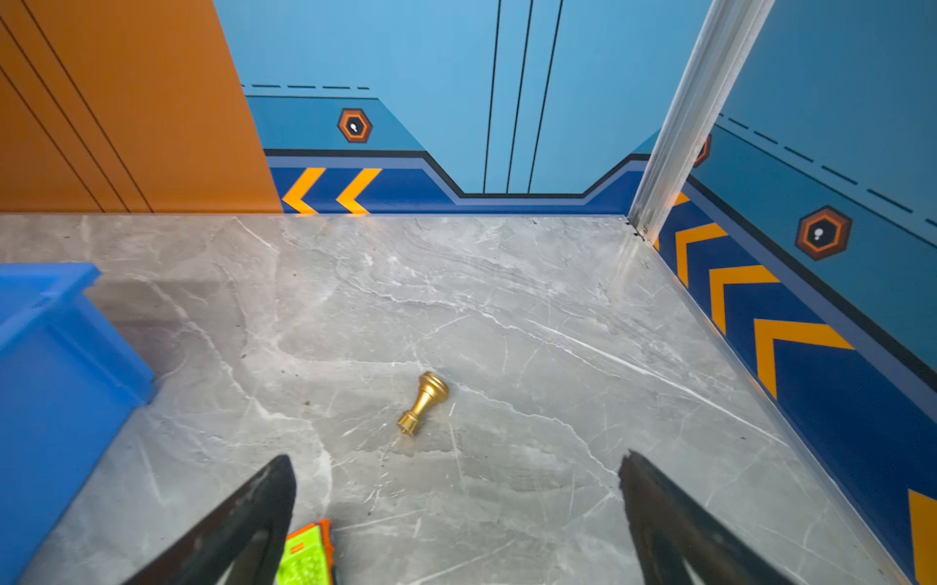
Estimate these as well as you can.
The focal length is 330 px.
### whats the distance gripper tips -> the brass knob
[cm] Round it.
18

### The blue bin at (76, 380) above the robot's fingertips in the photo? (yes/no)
yes

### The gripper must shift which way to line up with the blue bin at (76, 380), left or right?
left

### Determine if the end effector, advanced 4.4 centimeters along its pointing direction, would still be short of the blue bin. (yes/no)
yes

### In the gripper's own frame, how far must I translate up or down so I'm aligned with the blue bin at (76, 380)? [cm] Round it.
7 down

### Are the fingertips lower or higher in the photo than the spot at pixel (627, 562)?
higher

